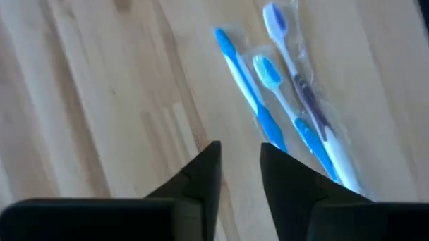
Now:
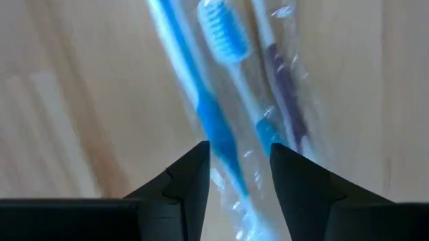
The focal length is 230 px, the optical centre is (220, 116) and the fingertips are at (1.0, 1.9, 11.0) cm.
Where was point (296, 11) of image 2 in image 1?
[309, 55]
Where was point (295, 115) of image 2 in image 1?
[317, 113]
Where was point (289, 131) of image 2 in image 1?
[315, 123]
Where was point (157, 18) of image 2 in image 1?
[232, 71]
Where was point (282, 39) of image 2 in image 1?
[302, 70]
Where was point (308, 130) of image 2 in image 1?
[328, 122]
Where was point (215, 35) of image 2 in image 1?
[263, 74]
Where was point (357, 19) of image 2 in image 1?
[351, 52]
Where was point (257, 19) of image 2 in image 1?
[286, 63]
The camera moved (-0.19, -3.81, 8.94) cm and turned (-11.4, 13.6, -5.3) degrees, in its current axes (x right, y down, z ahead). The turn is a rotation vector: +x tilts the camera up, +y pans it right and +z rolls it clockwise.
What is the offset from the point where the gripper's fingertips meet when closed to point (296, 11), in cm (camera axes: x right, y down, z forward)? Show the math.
Match in image 1: (309, 55)
Lens distortion: small
Corrected for the turn = (309, 55) rotated by (11.4, -13.6, 5.3) degrees = (262, 15)
Disparity in x = 262 − 296 = -34 px
Pixels from centre = 262 − 220 = 42 px
Depth = (focal length × move right − pixels from centre × move ahead) / disparity = (230 × (-0.19) − 42 × 8.94) / (-34) = (-43.7 − 375.48) / (-34) = -419.18 / (-34) = 12.3 cm
Right of the camera = (x − centre x) × depth / focal length = (296 − 220) × 12.3 / 230 = 4.1 cm
Down from the camera = (y − centre y) × depth / focal length = (11 − 116) × 12.3 / 230 = -5.6 cm
From the fingertips = (right, down, depth) − fingertips = (4.1, -5.6, 12.3) − (1.0, 1.9, 11.0) = (3.1, -7.5, 1.3) cm
Between the fingers? no
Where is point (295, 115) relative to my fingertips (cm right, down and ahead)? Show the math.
Match in image 1: (317, 113)
Lens distortion: small
Corrected for the turn = (317, 113) rotated by (11.4, -13.6, 5.3) degrees = (261, 74)
Disparity in y = 74 − 115 = -41 px
Pixels from centre = 74 − 116 = -42 px
Depth = (focal length × move down − pixels from centre × move ahead) / disparity = (230 × (-3.81) − (-42) × 8.94) / (-41) = (-876.3 − (-375.48)) / (-41) = -500.82 / (-41) = 12.2 cm
Right of the camera = (x − centre x) × depth / focal length = (295 − 220) × 12.2 / 230 = 4.0 cm
Down from the camera = (y − centre y) × depth / focal length = (115 − 116) × 12.2 / 230 = -0.1 cm
From the fingertips = (right, down, depth) − fingertips = (4.0, -0.1, 12.2) − (1.0, 1.9, 11.0) = (3.0, -2.0, 1.2) cm
Between the fingers? no
